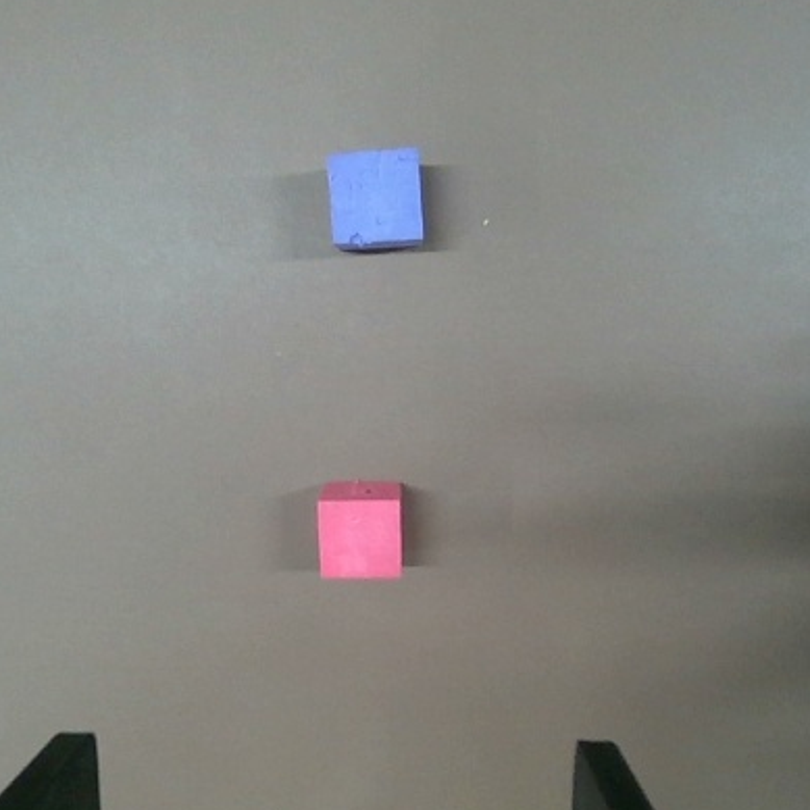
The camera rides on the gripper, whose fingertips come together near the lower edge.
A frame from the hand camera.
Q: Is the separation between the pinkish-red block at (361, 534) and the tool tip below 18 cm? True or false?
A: False.
